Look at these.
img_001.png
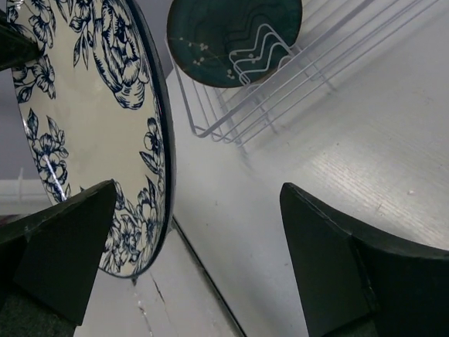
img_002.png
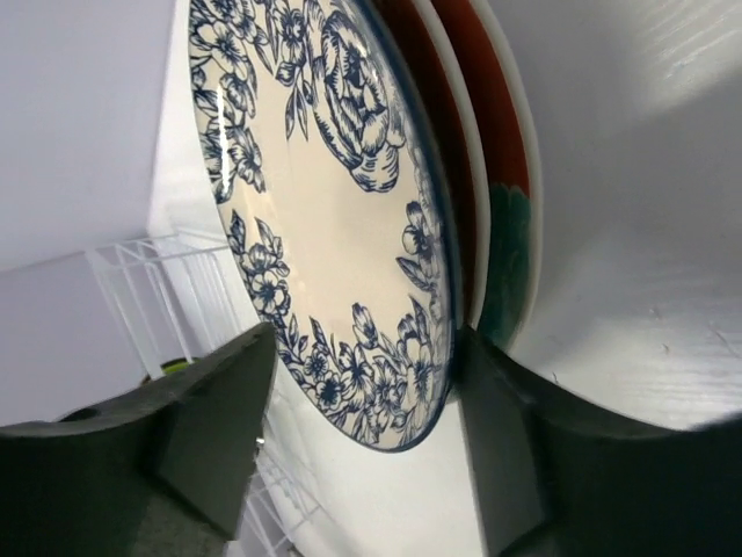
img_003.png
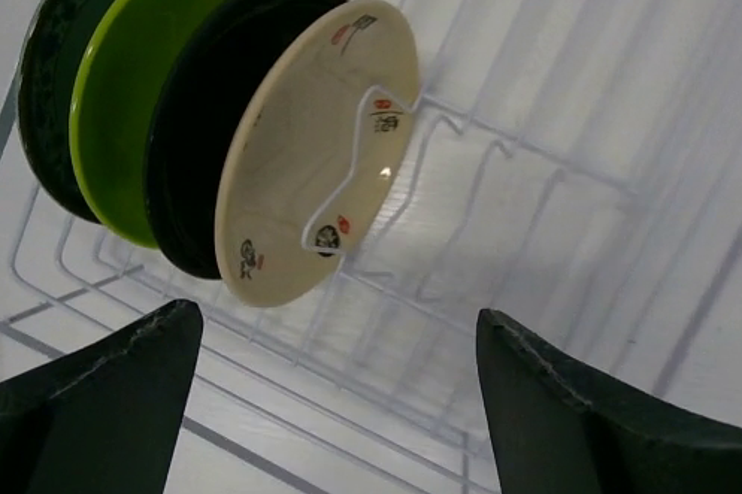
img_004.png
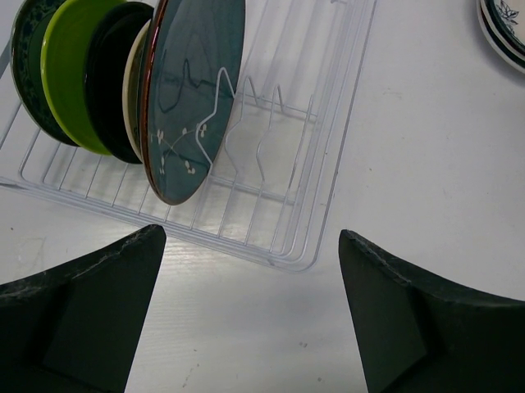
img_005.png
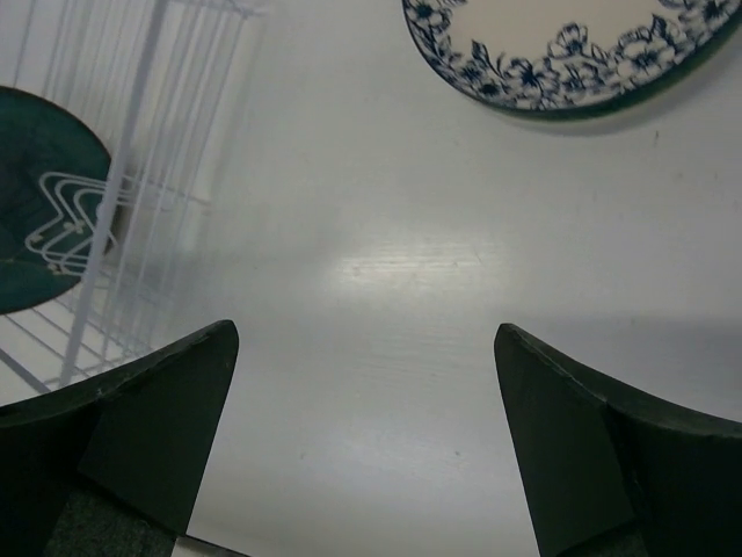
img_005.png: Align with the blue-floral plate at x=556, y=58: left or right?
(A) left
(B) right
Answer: (B)
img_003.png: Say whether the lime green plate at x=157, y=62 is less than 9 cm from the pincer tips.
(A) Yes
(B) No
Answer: (B)
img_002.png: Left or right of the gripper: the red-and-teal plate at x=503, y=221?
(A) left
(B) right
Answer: (B)
